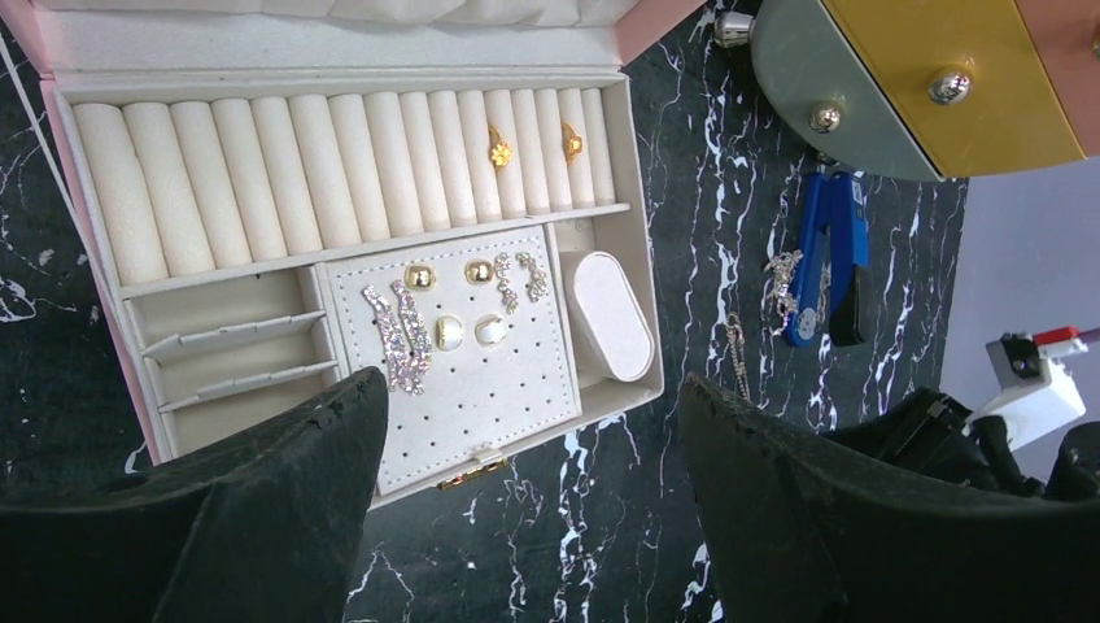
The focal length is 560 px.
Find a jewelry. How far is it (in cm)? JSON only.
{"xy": [536, 288], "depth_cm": 26.4}
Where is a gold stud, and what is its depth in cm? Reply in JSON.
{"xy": [418, 273], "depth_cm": 23.4}
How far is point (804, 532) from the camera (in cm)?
7.9
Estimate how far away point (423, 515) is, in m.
0.327
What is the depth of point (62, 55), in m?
0.165
